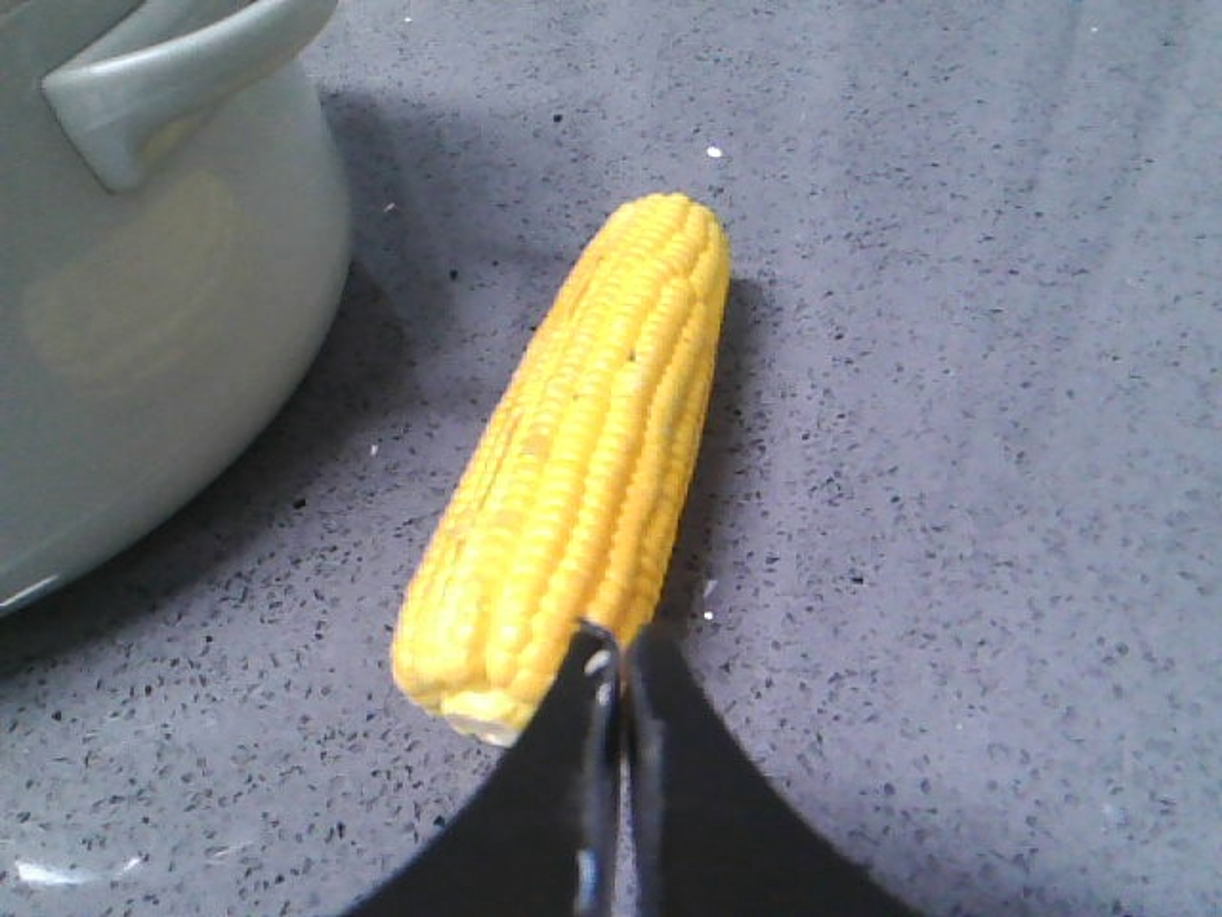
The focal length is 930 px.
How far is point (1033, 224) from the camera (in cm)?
30.3
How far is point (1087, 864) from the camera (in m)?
0.181
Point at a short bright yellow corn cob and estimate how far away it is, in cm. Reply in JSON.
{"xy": [583, 461], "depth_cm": 19.7}
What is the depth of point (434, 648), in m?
0.178
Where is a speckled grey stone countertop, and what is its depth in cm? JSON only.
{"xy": [993, 383], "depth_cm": 26.2}
